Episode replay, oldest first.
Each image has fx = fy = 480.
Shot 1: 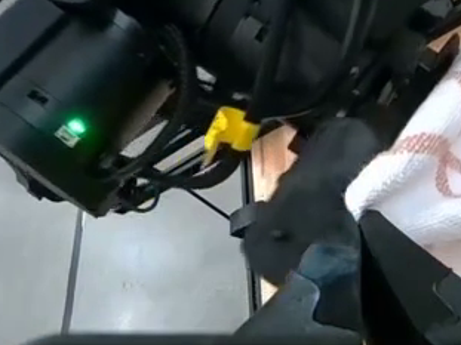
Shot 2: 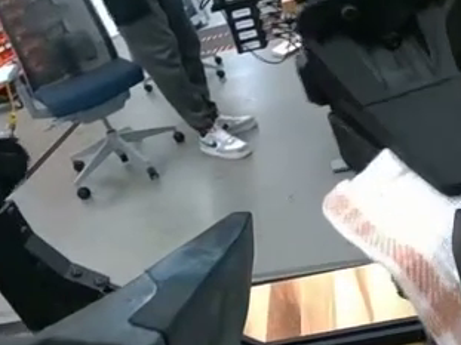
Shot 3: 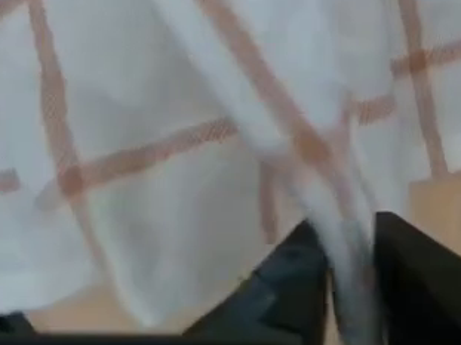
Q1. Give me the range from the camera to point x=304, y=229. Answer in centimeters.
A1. 9.2 centimeters

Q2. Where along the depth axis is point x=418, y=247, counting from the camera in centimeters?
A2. 8.0 centimeters

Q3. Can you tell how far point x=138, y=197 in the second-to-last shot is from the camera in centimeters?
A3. 238.5 centimeters

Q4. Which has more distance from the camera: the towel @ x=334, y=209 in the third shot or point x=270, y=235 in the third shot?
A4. Point x=270, y=235 in the third shot

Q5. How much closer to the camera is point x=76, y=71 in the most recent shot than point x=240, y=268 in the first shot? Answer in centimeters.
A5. 141.0 centimeters

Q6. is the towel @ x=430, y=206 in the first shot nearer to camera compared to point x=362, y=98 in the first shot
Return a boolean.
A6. True

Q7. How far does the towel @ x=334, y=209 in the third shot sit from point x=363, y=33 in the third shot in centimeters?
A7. 8.0 centimeters

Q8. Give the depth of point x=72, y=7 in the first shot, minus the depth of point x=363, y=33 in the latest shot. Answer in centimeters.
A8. 3.0 centimeters

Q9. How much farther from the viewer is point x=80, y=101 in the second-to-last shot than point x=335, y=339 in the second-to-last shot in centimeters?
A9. 178.8 centimeters

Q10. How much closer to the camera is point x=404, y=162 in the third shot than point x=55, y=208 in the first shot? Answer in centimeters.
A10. 239.9 centimeters

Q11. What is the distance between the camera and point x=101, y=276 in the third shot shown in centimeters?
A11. 17.8 centimeters

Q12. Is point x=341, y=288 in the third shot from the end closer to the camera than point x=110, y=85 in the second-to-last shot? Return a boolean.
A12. True

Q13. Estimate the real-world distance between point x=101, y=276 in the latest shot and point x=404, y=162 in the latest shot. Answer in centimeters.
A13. 11.5 centimeters

